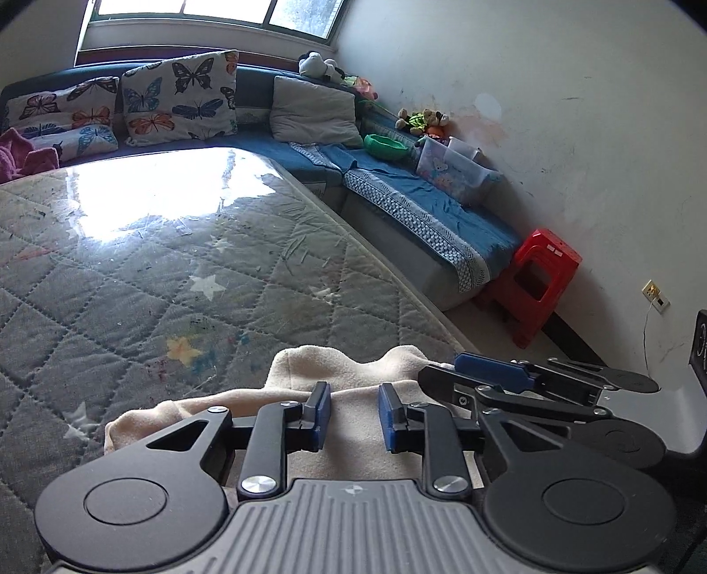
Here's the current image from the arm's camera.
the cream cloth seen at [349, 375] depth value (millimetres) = 168
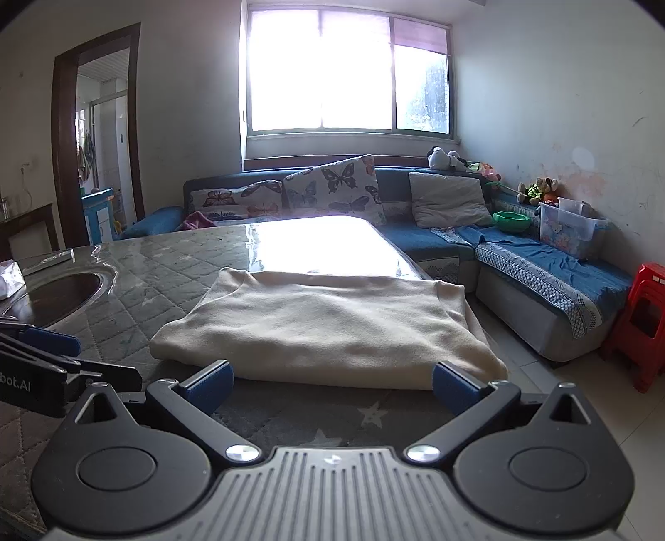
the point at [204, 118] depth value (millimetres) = 1743
